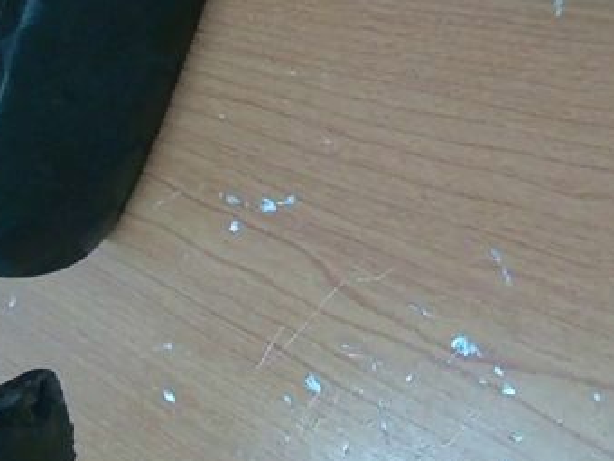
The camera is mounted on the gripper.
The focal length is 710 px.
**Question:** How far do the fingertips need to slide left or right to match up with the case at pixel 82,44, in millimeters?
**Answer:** left: 105 mm

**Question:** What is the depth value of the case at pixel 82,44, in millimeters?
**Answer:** 221 mm

